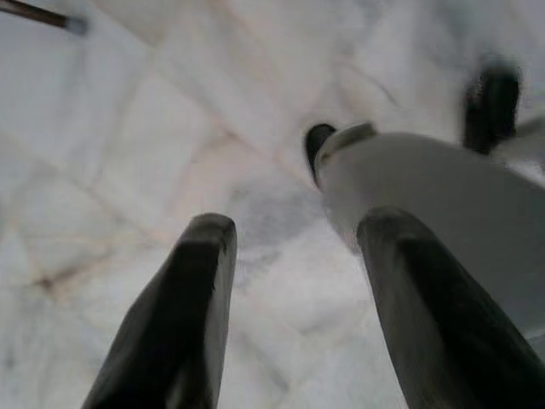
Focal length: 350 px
Q: Report the depth difference of the point at (x=271, y=303) with respect to the point at (x=328, y=37).
A: The point at (x=271, y=303) sits deeper in the scene than the point at (x=328, y=37), by 4.2 in.
Q: Work out how far the point at (x=317, y=313) is from the camera's viewpoint.
A: The depth of the point at (x=317, y=313) is 26.1 in.
Q: Depth estimate for the point at (x=494, y=42), please.
A: As far as I can tell, the point at (x=494, y=42) is 21.3 in from the camera.
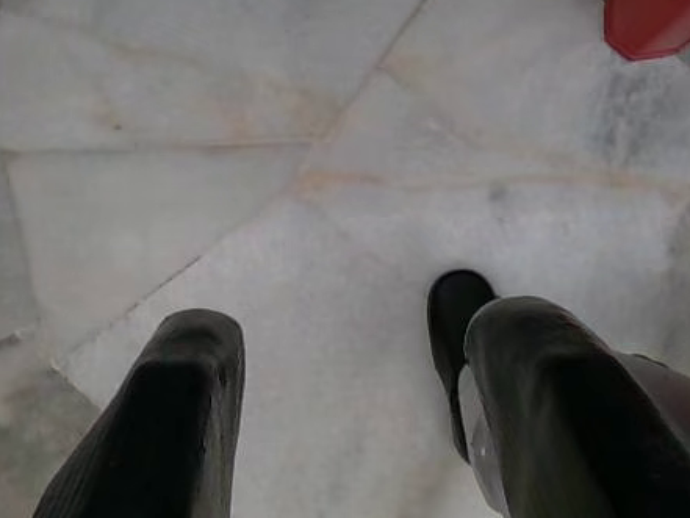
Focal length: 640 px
Q: Work out how far the point at (x=477, y=138) is from the camera's viewpoint.
A: The depth of the point at (x=477, y=138) is 25.1 in.
Q: Depth estimate for the point at (x=429, y=445), please.
A: As far as I can tell, the point at (x=429, y=445) is 25.4 in from the camera.
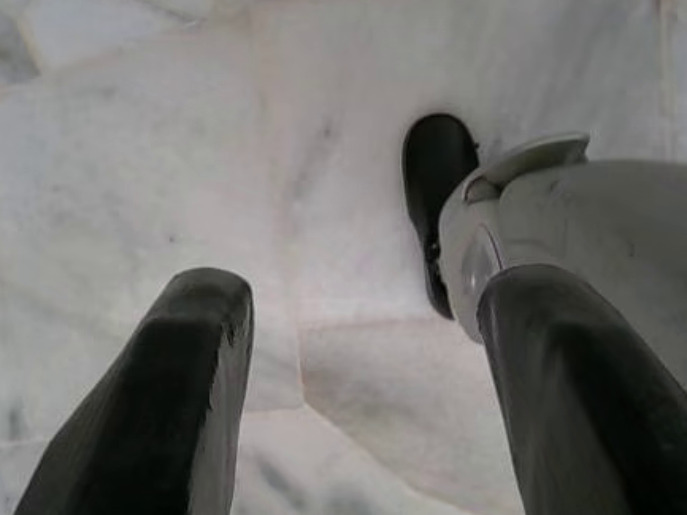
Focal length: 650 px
Q: Work out how far the point at (x=307, y=461) is from the camera's viewpoint.
A: The depth of the point at (x=307, y=461) is 26.5 in.
Q: Depth estimate for the point at (x=381, y=171), please.
A: As far as I can tell, the point at (x=381, y=171) is 24.2 in from the camera.
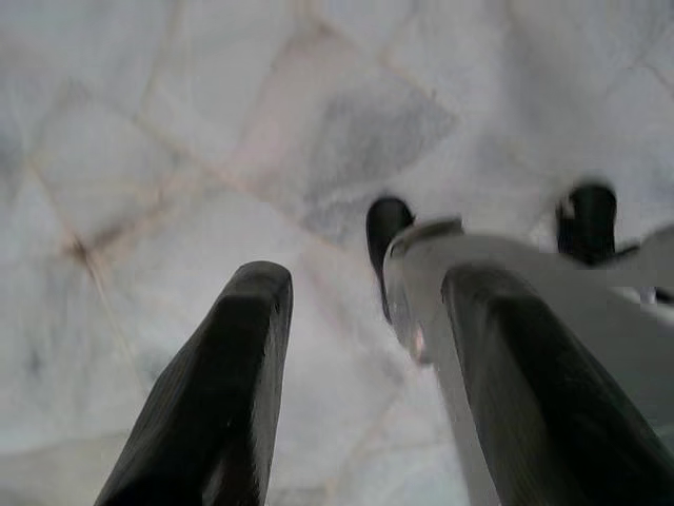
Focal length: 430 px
Q: Work out how far the point at (x=113, y=335) is from the camera's viewpoint.
A: The depth of the point at (x=113, y=335) is 26.5 in.
Q: Depth estimate for the point at (x=260, y=66), please.
A: As far as I can tell, the point at (x=260, y=66) is 23.2 in from the camera.
